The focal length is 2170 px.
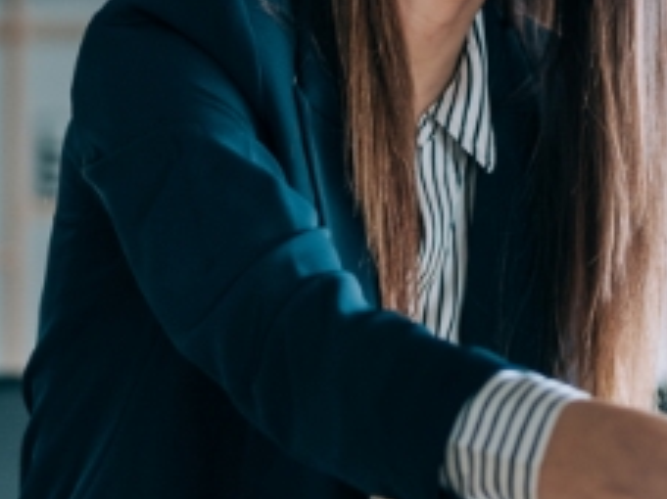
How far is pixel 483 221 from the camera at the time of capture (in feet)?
5.56

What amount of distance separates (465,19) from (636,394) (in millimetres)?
337

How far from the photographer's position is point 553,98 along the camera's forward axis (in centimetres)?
177

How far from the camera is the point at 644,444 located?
3.93 feet

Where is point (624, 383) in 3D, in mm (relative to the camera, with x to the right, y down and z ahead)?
(232, 107, 1722)

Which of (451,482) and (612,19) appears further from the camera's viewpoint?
(612,19)

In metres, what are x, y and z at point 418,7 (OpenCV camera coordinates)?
(0.07, -0.19, 1.73)

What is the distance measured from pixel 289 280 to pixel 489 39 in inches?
21.6

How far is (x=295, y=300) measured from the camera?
128cm

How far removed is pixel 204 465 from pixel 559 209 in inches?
14.2

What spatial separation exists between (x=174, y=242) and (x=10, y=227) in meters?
8.32

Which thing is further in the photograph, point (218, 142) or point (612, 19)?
point (612, 19)

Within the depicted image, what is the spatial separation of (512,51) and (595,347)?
10.2 inches

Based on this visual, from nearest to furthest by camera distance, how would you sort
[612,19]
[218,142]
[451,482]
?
1. [451,482]
2. [218,142]
3. [612,19]

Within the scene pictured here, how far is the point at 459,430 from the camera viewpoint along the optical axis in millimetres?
1157

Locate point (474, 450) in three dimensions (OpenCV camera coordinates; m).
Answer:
(0.08, 0.11, 1.15)

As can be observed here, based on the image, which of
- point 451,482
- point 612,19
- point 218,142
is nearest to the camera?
point 451,482

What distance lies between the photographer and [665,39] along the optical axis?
182 cm

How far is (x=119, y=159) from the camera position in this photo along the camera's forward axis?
145cm

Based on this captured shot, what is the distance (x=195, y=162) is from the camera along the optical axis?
4.59ft

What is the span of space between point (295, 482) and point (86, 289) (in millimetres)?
217

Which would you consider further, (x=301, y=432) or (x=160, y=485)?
(x=160, y=485)

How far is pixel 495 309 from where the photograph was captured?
5.55ft
